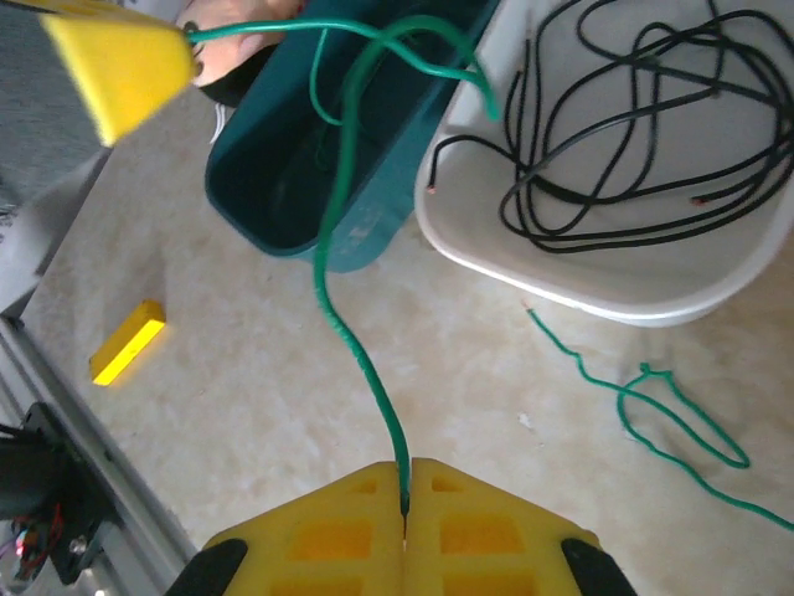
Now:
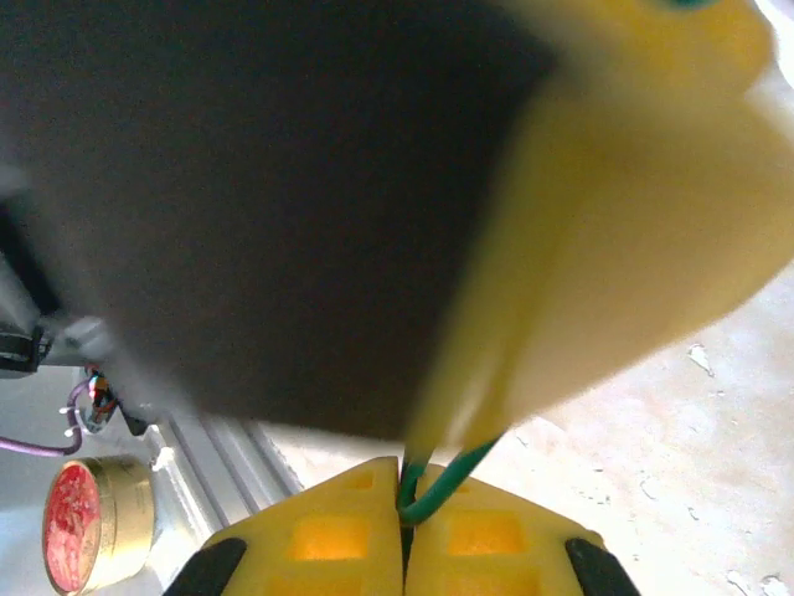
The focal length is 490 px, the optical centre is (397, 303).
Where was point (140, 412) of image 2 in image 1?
[73, 559]
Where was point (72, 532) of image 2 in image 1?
out of view
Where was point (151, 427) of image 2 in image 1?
[85, 573]
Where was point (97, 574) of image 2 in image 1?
out of view
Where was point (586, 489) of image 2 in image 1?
hidden
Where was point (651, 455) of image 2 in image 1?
hidden
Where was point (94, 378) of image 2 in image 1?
[23, 532]
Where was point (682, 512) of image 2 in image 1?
hidden
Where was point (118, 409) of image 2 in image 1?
[49, 560]
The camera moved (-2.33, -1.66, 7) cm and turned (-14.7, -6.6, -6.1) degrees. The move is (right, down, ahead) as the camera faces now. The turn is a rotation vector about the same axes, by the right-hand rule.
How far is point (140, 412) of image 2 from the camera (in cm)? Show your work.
In image 1: (73, 559)
Lens distortion: small
Without the rotation = (73, 559) rotated by (14.7, 6.6, 6.1) degrees = (155, 378)
Shift in y = 378 - 412 = -34 px
Pixels from centre = 378 - 303 = 75 px
Depth = (focal length × move down - pixels from centre × move ahead) / shift = (490 × (-1.66) - 75 × 7) / (-34) = (-813.4 - 525) / (-34) = -1338.4 / (-34) = 39.4 cm
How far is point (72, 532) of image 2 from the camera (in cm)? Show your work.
In image 1: out of view, so can't triangulate
Depth by eye ≈ 36.0 cm
